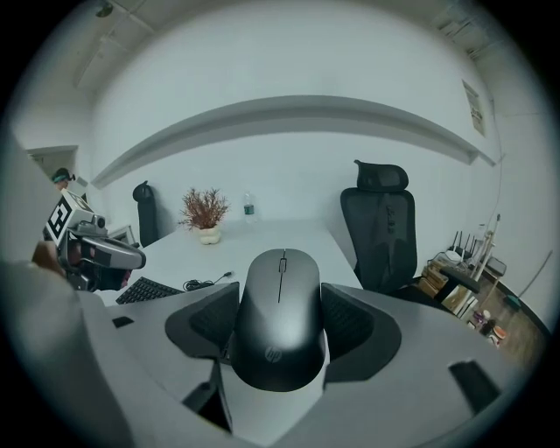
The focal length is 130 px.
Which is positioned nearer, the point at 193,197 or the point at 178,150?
the point at 193,197

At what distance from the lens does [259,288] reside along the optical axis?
0.087m

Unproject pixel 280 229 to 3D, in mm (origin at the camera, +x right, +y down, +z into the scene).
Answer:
(-2, 37, 719)

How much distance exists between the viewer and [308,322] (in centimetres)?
7.6

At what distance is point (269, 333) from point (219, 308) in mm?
36

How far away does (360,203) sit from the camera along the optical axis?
541 millimetres

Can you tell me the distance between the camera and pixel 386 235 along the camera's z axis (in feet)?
1.730

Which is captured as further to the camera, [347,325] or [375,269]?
[375,269]

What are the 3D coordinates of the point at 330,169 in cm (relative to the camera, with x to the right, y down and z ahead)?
(30.9, -33.4, 76.3)

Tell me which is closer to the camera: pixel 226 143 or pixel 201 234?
pixel 201 234

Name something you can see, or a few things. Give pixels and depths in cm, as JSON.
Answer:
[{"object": "pot", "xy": [209, 236], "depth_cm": 57.3}, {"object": "grey mouse", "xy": [282, 319], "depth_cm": 7.5}]

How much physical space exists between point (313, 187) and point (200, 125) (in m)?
0.912

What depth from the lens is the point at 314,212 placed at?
855 mm

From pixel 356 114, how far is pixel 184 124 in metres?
1.131

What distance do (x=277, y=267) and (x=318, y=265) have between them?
34.5 cm

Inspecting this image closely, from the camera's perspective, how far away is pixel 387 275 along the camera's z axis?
504mm

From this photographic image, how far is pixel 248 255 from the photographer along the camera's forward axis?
0.483 metres

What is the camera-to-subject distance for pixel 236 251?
0.516m
